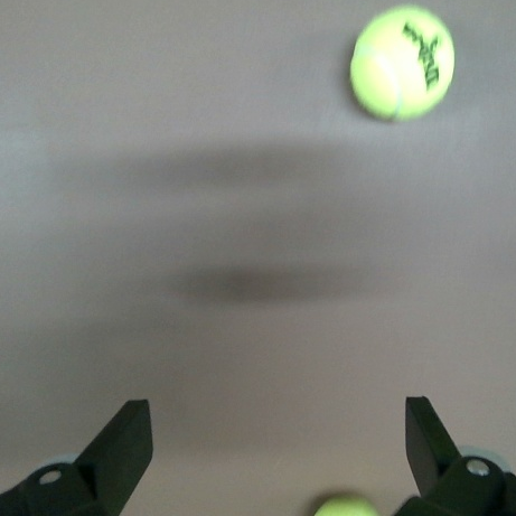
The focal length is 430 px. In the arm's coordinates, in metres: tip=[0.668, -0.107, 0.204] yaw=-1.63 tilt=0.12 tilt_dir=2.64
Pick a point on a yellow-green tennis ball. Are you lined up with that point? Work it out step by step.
Yellow-green tennis ball: pixel (402, 59)
Where the gripper would land: (304, 266)
Offset right in the image ≈ 0.067 m
Offset up in the image ≈ 0.150 m
Image right, in the arm's axes = (cos(yaw), sin(yaw)) = (cos(-1.63), sin(-1.63)) = (-0.059, -0.998)
Image up, in the arm's axes = (-sin(yaw), cos(yaw)) = (0.998, -0.059)
Move = offset right * image right + offset up * image up = 0.067 * (-0.059, -0.998) + 0.150 * (0.998, -0.059) = (0.146, -0.076) m
New position = tip + move = (0.668, -0.107) + (0.146, -0.076) = (0.814, -0.183) m
Distance to move = sqrt(0.146^2 + (-0.076)^2) = 0.165 m
Lined up (within 0.02 m)? 0.165 >= 0.02, so no
